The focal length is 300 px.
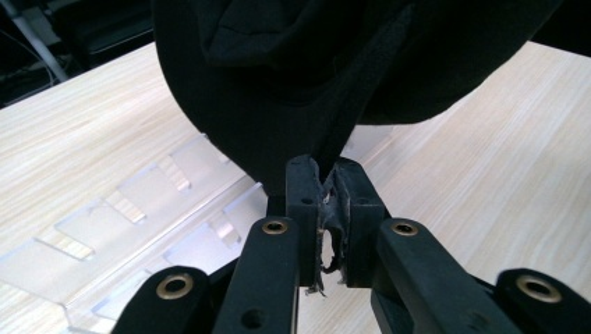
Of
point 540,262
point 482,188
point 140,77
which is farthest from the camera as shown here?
point 140,77

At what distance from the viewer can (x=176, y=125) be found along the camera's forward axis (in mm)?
332

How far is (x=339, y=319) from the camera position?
0.20 meters

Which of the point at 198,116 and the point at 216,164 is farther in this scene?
the point at 216,164

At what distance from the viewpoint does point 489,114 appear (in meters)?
0.31

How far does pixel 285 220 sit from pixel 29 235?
0.29 metres

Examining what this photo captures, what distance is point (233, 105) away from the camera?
19.4 centimetres

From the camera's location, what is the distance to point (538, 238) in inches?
8.72

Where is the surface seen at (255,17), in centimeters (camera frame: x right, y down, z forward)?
(-1.9, -7.2, 14.5)

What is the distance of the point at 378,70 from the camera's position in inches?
3.71

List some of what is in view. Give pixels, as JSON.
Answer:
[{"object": "black fabric", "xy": [279, 84]}, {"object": "clear acrylic rack", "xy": [138, 202]}]

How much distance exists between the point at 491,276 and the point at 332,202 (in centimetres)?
17.9

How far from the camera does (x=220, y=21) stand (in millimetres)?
161

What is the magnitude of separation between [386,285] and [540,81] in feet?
1.27

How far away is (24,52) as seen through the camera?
55.84 inches

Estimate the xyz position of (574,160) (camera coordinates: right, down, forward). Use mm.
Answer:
(246, -6, 265)

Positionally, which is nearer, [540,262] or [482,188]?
[540,262]

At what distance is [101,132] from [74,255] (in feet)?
0.57
